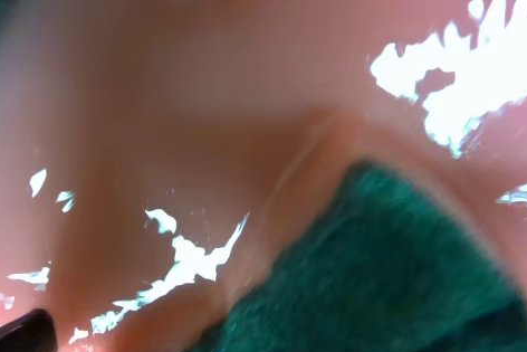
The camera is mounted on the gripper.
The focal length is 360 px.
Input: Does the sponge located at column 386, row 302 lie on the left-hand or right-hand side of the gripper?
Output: Right, that's it.
